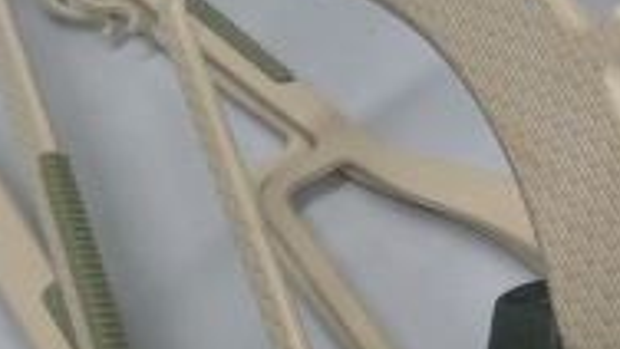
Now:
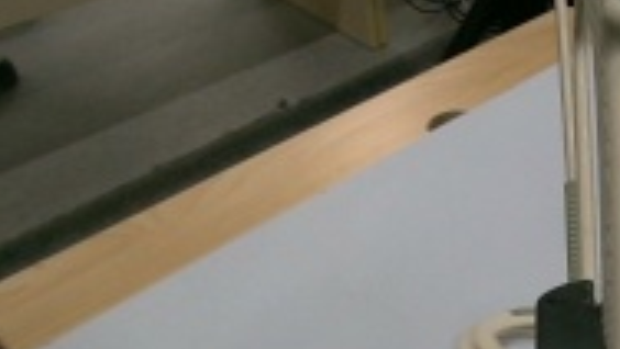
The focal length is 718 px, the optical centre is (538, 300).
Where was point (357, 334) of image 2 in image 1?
out of view
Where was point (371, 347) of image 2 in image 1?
out of view
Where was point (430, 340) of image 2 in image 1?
out of view
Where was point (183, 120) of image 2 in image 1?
out of view
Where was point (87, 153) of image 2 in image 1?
out of view
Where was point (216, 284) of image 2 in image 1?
out of view
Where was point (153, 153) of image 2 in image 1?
out of view
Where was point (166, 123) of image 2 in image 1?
out of view
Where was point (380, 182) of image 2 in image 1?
out of view
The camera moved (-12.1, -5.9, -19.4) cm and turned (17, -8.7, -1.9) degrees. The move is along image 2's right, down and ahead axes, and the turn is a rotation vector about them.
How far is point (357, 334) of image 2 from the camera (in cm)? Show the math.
Same point in image 1: out of view, so can't triangulate
Depth ≈ 43.8 cm
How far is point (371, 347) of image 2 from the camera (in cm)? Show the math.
Same point in image 1: out of view, so can't triangulate
Depth ≈ 43.2 cm
